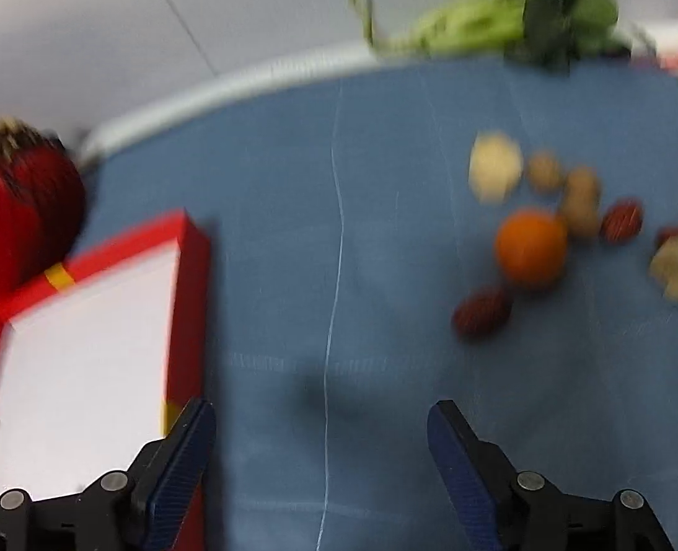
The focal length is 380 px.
orange (x, y): 531,246
can see the red-rimmed white tray: 1.
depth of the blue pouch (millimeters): Not in frame.
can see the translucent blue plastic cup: 0.
